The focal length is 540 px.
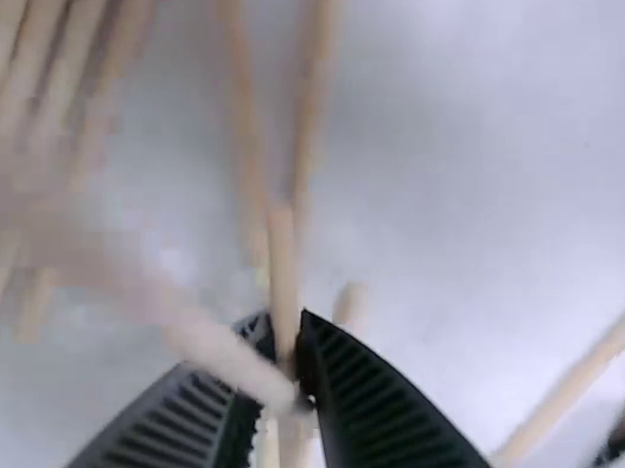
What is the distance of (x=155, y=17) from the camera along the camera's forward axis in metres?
0.11

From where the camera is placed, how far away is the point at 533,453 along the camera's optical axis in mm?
215

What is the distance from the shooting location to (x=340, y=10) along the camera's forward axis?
0.12m

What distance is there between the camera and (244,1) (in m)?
0.11

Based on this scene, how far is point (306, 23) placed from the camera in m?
0.12

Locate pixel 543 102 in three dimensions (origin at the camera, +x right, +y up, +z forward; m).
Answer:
(0.057, 0.032, 0.134)

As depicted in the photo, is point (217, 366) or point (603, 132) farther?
point (603, 132)

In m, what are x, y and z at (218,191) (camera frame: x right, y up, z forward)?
(-0.023, 0.011, 0.133)

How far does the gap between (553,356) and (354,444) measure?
4.70 inches

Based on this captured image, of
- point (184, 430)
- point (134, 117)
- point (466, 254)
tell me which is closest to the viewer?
point (184, 430)

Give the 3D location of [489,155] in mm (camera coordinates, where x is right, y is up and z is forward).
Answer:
(45, 20, 139)

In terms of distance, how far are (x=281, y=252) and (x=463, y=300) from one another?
0.07 m

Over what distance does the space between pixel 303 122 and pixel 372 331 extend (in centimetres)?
7.1

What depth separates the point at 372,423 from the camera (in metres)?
0.10

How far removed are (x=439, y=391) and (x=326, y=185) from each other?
0.09m

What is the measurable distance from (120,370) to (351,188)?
0.08 m

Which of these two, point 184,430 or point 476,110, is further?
point 476,110

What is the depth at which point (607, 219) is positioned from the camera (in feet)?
0.52

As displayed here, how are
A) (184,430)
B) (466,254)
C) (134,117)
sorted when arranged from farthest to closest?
1. (466,254)
2. (134,117)
3. (184,430)

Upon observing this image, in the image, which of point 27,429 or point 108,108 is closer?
point 108,108

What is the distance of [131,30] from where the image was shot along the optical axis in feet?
0.36

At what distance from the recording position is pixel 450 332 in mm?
171

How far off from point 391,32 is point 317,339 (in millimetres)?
71
